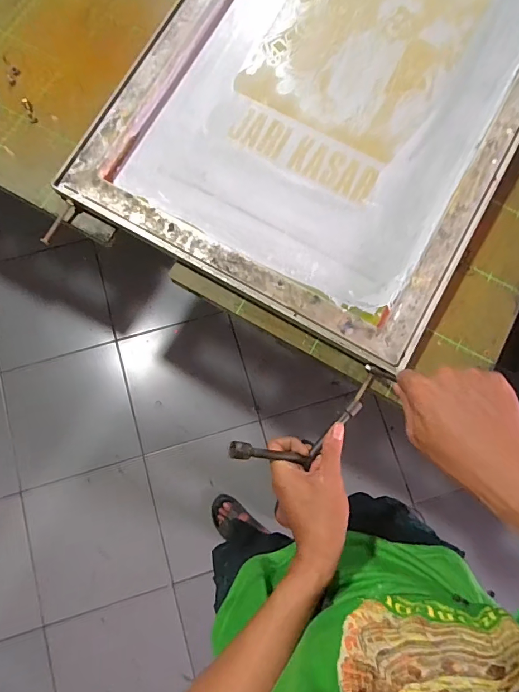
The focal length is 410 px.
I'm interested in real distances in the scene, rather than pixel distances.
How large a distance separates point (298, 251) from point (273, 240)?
36 millimetres

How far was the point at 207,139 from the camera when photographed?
1.794 ft

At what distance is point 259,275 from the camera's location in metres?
0.493

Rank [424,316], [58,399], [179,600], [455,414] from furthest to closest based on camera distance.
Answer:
[58,399]
[179,600]
[424,316]
[455,414]

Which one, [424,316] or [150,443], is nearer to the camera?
[424,316]

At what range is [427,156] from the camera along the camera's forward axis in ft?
1.816

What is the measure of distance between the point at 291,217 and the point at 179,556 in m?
1.226

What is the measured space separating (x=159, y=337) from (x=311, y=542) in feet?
4.002

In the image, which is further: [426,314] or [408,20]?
[408,20]

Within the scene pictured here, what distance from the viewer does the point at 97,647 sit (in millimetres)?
1305

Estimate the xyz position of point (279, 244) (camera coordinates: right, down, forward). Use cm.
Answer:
(2.5, -13.0, 52.7)

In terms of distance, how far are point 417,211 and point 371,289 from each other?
4.70 inches

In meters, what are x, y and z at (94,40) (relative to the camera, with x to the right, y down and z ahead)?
(-0.247, -0.456, 0.603)

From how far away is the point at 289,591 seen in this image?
1.263ft

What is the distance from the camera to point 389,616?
0.356 metres

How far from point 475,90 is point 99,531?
1532mm

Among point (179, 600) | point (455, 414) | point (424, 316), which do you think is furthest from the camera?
point (179, 600)

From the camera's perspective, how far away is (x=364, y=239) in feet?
1.745

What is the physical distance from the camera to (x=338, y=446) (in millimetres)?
458

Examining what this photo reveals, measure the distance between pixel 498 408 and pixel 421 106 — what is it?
1.449ft

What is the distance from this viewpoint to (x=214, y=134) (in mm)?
548

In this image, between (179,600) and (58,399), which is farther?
(58,399)

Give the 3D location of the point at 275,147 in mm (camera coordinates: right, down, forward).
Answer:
(21, -265, 548)
